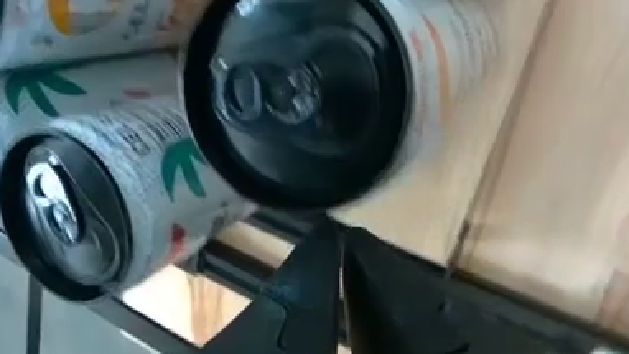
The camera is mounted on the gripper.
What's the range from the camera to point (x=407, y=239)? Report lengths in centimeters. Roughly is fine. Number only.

28

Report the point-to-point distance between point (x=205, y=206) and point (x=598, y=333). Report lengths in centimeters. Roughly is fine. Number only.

24

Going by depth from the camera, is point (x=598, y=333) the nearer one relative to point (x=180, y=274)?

Yes

